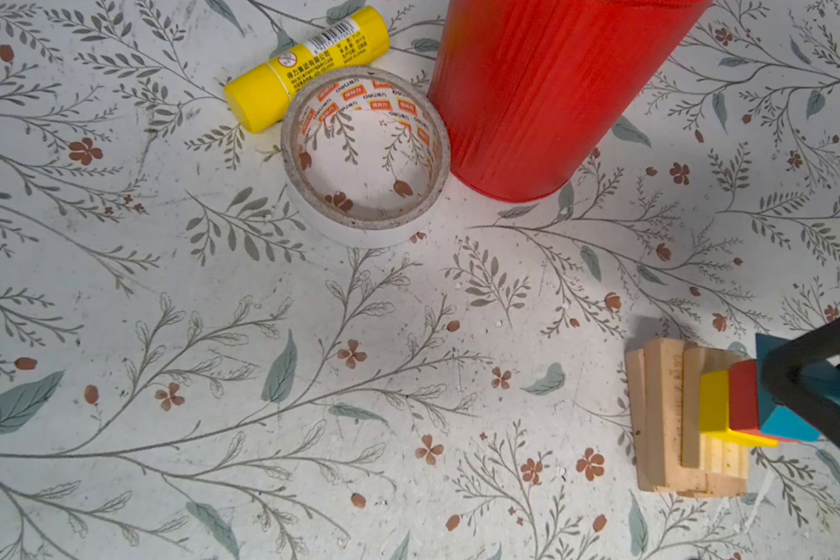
1. Would pushing the tape roll away from the teal block near <823, 378> send it rightward in this image?
a: yes
b: no
b
2. Which way, left or right in the image, would the tape roll be shoved if the teal block near <823, 378> were pushed straight into it?
a: right
b: left
b
